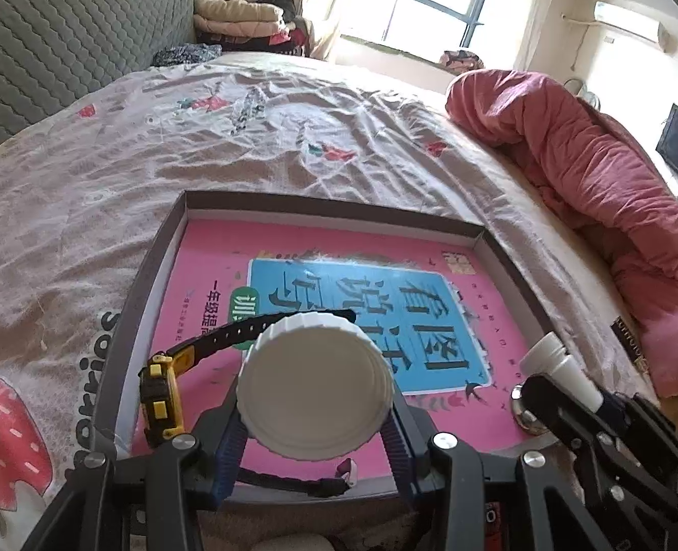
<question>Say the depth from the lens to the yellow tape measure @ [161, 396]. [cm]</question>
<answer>Seen from the camera, the yellow tape measure @ [161, 396] lies at a depth of 10.2 cm.</answer>
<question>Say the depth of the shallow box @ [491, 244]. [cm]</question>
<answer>Seen from the camera, the shallow box @ [491, 244] lies at a depth of 30.1 cm.</answer>
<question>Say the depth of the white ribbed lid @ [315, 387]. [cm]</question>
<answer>Seen from the camera, the white ribbed lid @ [315, 387] lies at a depth of 8.8 cm.</answer>
